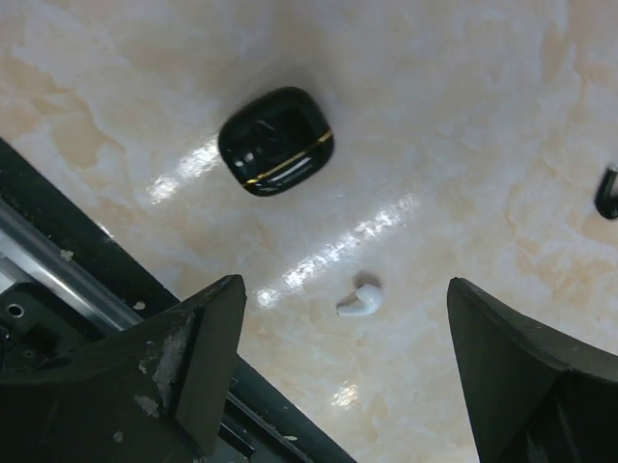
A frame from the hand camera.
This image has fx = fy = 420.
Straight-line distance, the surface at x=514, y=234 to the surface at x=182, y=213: 197 mm.
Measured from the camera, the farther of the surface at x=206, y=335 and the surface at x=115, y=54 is the surface at x=115, y=54.
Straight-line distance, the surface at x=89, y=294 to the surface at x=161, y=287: 42 mm.
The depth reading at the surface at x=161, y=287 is 259 mm.
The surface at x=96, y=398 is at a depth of 64 mm.
